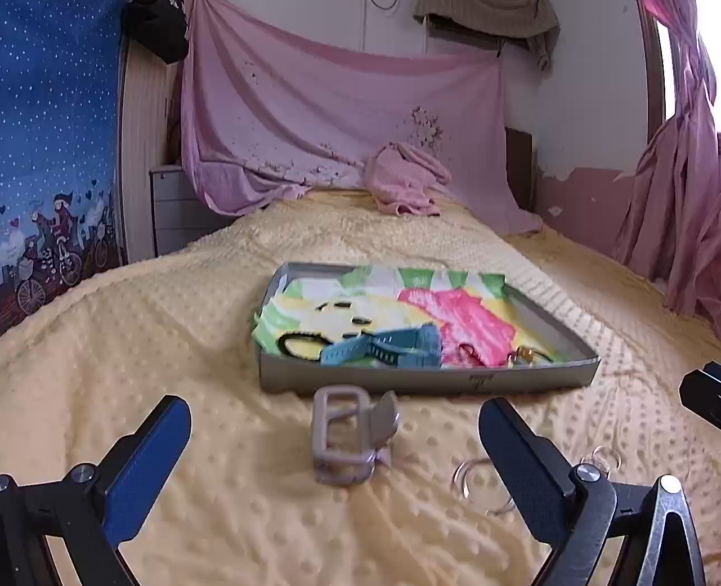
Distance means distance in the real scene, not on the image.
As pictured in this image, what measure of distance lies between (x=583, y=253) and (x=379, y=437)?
4.344ft

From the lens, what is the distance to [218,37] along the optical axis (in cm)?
128.1

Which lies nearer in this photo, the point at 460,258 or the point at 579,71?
the point at 460,258

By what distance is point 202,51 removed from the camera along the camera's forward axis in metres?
1.257

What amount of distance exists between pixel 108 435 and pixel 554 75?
2.182 m

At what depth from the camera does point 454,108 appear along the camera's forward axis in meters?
1.595

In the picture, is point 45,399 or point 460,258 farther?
point 460,258

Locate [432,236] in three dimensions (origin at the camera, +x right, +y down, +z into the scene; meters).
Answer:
(0.195, -0.153, 0.913)

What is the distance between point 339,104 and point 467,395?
1611 millimetres

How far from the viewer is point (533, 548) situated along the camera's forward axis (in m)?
0.144

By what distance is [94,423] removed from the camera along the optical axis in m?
0.168

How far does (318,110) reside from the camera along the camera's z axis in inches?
59.22

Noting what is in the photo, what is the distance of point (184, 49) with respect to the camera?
40.42 inches

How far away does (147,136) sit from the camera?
3.775 feet

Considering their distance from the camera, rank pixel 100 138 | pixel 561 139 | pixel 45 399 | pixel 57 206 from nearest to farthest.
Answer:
pixel 45 399 < pixel 57 206 < pixel 100 138 < pixel 561 139

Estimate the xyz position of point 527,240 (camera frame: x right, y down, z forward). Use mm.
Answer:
(718, -228, 1358)

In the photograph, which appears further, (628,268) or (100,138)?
(628,268)

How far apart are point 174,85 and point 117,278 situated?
1394mm

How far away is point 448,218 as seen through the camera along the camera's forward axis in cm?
113.7

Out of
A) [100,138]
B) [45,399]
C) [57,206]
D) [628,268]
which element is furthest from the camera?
[628,268]

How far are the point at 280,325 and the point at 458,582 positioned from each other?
28.3cm

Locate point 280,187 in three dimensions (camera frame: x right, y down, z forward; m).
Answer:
(-0.298, -0.402, 1.247)

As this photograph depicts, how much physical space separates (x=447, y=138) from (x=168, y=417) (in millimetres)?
1826
